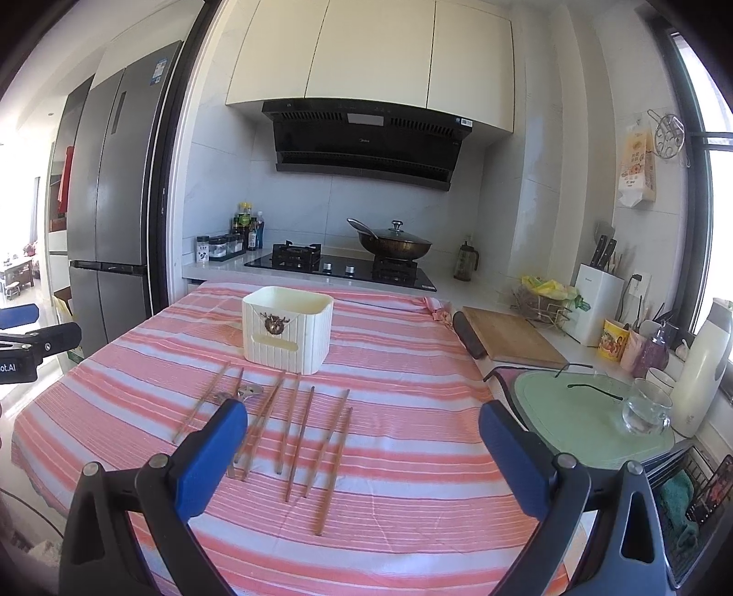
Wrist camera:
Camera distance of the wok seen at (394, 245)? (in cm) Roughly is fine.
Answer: 105 cm.
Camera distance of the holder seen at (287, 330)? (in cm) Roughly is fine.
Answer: 48 cm.
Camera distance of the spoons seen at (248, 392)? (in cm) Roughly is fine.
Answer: 43 cm.
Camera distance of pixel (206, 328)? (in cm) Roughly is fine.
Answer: 61 cm.
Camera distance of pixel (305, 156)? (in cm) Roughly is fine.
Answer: 121 cm.
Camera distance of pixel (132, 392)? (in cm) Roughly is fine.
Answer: 35 cm.
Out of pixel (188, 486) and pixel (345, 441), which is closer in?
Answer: Closer: pixel (188, 486)
